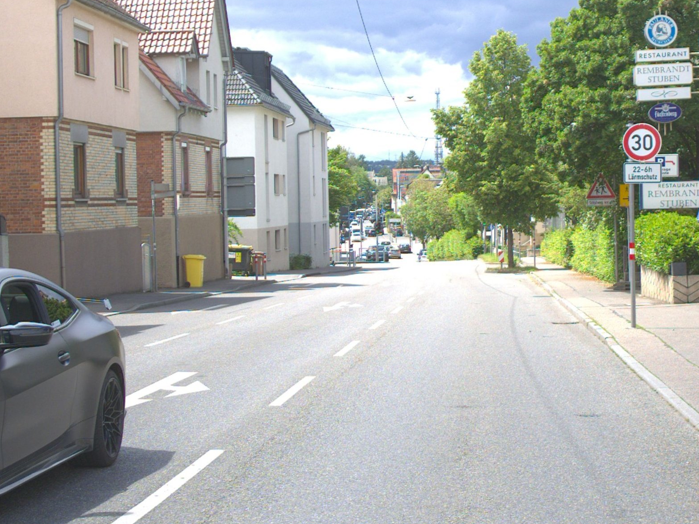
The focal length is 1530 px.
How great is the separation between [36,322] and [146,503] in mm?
1919

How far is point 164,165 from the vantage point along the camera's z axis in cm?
4997

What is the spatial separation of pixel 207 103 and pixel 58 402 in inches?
1700

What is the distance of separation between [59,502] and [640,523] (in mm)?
3581

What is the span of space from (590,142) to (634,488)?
3118cm

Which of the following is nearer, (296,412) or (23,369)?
(23,369)

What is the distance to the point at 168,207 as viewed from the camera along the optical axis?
49997 millimetres

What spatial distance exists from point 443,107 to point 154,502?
64002 mm

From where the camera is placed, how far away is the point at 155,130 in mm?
49835

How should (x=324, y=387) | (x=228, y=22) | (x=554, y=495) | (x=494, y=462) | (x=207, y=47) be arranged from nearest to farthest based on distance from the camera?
(x=554, y=495)
(x=494, y=462)
(x=324, y=387)
(x=207, y=47)
(x=228, y=22)

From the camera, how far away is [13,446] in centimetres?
848

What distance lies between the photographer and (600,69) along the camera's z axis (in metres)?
40.3

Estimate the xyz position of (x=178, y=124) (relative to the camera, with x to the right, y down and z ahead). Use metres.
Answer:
(-5.56, -4.42, 49.78)

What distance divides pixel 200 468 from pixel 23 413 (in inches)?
89.9

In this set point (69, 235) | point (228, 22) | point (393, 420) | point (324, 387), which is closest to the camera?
point (393, 420)

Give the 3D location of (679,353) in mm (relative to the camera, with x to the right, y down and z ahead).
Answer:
(4308, 1184, 19936)

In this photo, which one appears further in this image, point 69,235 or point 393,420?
point 69,235

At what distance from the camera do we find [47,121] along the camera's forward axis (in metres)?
36.6

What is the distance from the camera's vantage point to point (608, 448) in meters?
11.6

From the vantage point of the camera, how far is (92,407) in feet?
32.5

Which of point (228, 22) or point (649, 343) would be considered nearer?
point (649, 343)

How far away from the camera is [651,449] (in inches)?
454

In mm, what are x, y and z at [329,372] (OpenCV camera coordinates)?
(-234, 1302, 18168)
